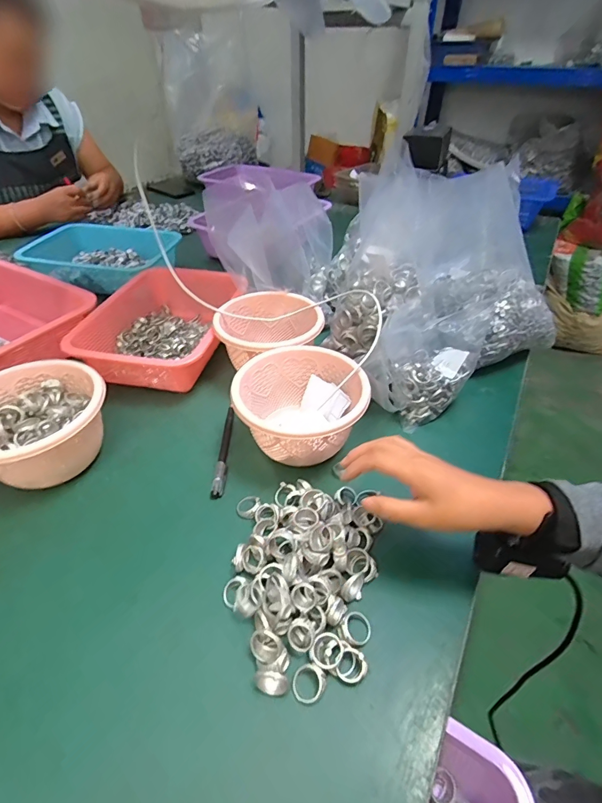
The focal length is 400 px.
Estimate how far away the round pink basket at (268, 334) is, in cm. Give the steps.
Edge pixels: (220, 342), (319, 307)
Actual size ≈ 15.0 cm
Size in the image = √((319 - 220)² + (342 - 307)²) = 105 px
Depth = focal length × actual size / size in the image = 400 × 15.0 / 105 = 57.1 cm
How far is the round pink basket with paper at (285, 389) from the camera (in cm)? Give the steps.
Edge pixels: (230, 404), (369, 404)
Actual size ≈ 16.2 cm
Size in the image = 369 - 230 = 139 px
Depth = focal length × actual size / size in the image = 400 × 16.2 / 139 = 46.6 cm
